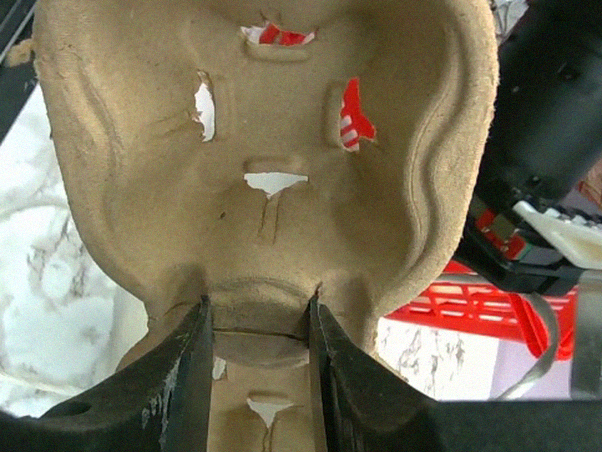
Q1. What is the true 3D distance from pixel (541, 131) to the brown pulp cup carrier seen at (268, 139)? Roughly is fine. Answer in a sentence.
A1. The actual distance between pixel (541, 131) and the brown pulp cup carrier seen at (268, 139) is close to 97 mm.

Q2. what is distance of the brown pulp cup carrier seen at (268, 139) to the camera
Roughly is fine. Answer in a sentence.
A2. The scene depth at the brown pulp cup carrier seen at (268, 139) is 164 mm.

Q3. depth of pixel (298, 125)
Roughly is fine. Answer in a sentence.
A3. The distance between the lens and pixel (298, 125) is 162 mm.

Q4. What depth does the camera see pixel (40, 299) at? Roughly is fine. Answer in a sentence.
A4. Along the camera's viewing axis, pixel (40, 299) is 421 mm out.

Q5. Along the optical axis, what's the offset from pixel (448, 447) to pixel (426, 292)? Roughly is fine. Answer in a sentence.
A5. Pixel (426, 292) is more remote from the camera than pixel (448, 447) by 495 mm.

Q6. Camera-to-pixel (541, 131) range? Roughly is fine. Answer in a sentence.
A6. The depth of pixel (541, 131) is 178 mm.

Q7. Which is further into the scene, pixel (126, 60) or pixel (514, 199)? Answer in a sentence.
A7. Between pixel (126, 60) and pixel (514, 199), the greater distance from the camera belongs to pixel (514, 199).

